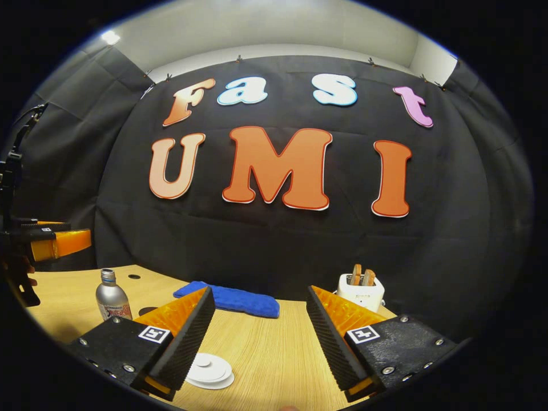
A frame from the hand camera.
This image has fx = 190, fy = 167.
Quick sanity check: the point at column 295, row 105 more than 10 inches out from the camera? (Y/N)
Y.
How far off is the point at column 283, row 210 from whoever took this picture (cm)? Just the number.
58.3
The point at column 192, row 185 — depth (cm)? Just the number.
63.6
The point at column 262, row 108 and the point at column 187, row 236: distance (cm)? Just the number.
64.8
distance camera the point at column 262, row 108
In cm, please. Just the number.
64.4
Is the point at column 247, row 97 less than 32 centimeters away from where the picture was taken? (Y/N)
N.
